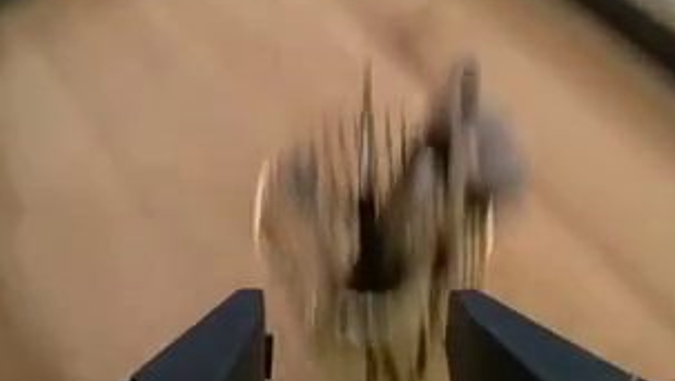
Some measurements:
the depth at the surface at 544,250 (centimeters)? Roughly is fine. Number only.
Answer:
33
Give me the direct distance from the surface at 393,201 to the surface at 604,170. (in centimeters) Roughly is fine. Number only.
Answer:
16
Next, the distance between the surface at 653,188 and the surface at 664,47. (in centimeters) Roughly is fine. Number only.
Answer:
8
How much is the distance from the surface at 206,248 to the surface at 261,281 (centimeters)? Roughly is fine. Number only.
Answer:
3
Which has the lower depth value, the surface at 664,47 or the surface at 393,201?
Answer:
surface at 393,201
